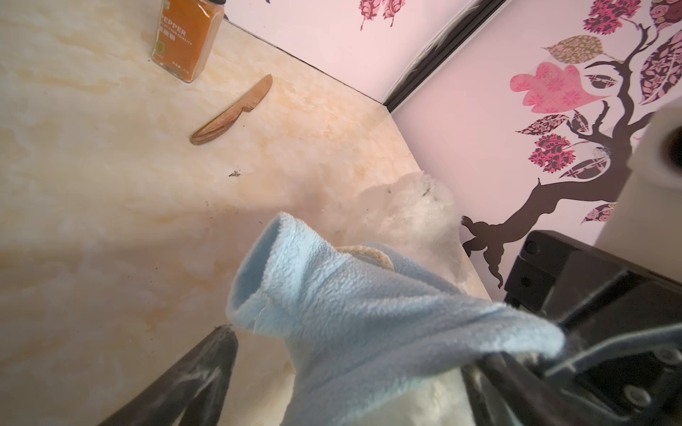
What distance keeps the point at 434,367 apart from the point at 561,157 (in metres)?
0.705

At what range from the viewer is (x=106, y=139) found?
0.198 m

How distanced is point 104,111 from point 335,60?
525mm

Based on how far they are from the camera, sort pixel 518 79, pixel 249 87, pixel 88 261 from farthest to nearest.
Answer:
pixel 518 79
pixel 249 87
pixel 88 261

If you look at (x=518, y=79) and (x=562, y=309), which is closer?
(x=562, y=309)

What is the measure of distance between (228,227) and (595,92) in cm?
77.2

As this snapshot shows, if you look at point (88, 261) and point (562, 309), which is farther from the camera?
point (88, 261)

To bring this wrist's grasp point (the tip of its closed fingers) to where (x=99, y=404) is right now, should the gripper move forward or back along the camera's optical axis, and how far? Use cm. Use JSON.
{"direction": "forward", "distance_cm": 4.0}

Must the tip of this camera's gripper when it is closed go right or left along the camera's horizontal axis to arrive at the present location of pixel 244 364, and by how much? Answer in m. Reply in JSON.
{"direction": "left", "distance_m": 0.078}

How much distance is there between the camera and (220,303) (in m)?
0.197

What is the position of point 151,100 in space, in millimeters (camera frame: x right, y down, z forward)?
(-197, -97, 242)

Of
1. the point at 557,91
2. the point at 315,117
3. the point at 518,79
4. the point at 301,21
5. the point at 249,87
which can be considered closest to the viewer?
the point at 249,87

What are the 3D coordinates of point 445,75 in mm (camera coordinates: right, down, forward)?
(309, -367, 734)

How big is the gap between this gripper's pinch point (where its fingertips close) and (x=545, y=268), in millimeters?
132

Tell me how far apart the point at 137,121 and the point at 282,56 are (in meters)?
0.329

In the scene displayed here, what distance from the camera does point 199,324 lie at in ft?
0.594

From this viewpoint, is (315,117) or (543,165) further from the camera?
(543,165)

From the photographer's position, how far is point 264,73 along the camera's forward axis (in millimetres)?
405

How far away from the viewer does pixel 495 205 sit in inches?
25.72

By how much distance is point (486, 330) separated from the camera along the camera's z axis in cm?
7.8

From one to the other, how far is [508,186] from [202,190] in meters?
0.701

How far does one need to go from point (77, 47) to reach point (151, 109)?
0.235ft

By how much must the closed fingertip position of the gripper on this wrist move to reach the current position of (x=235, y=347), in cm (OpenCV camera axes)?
(-4.4, 0.5, 0.4)

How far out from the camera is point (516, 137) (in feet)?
2.036

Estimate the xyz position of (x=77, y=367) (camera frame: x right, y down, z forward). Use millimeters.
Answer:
(-151, 87, 135)

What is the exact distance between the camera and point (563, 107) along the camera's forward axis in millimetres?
561

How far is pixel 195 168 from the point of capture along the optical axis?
239 mm
